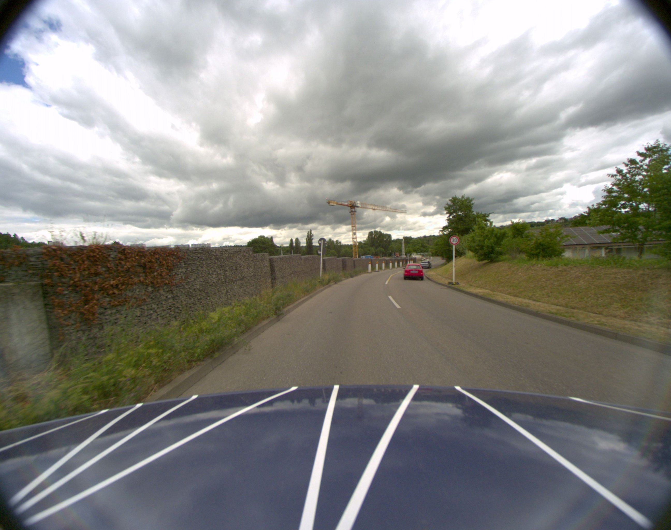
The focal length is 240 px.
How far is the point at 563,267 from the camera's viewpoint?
10.2 metres

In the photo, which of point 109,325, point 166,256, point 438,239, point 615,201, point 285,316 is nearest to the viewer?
point 109,325

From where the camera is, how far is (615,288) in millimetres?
7094

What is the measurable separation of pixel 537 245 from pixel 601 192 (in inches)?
169

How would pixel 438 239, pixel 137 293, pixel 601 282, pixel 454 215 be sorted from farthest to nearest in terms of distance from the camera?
1. pixel 438 239
2. pixel 454 215
3. pixel 601 282
4. pixel 137 293

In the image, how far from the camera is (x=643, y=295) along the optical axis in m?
6.23

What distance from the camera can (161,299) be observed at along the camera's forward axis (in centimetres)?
462

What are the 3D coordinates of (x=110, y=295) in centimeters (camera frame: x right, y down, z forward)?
(-345, 42, 360)

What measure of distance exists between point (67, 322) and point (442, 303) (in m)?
10.1

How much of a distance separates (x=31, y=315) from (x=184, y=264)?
98.6 inches

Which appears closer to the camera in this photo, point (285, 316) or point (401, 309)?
point (285, 316)

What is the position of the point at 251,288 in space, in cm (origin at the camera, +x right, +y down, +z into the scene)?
(-307, 75, 847)

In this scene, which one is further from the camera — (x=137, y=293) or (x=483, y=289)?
(x=483, y=289)

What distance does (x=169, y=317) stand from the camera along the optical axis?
4.73 m

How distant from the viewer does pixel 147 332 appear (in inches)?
166

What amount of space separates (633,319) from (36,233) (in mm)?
11581

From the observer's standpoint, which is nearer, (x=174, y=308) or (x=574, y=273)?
(x=174, y=308)

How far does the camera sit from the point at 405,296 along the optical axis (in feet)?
36.7

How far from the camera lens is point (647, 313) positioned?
5653 millimetres

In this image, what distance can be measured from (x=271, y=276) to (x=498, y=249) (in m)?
15.3

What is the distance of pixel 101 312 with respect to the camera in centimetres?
349

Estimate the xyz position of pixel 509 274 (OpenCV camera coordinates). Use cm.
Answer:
(936, 39, 1274)

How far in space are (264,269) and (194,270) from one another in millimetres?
4545
